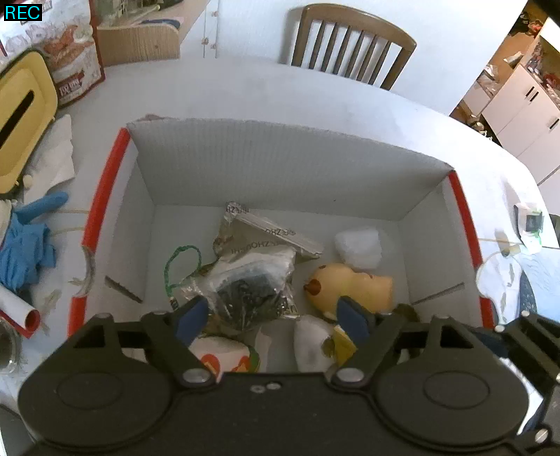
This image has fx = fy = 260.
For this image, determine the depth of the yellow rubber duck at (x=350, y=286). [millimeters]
~195mm
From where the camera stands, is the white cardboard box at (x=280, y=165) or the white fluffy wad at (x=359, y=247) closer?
the white cardboard box
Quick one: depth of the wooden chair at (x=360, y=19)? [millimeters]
~612mm
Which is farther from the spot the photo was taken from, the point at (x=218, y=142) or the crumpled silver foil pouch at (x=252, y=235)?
the crumpled silver foil pouch at (x=252, y=235)
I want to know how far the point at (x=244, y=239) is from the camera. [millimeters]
~221mm
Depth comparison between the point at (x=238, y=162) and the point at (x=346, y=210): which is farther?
the point at (x=346, y=210)
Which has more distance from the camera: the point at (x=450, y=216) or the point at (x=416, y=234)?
the point at (x=416, y=234)
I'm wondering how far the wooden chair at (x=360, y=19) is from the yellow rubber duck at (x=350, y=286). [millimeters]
~899mm
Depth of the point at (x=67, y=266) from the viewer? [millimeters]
~194mm
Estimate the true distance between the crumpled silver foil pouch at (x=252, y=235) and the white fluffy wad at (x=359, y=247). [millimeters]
~96mm
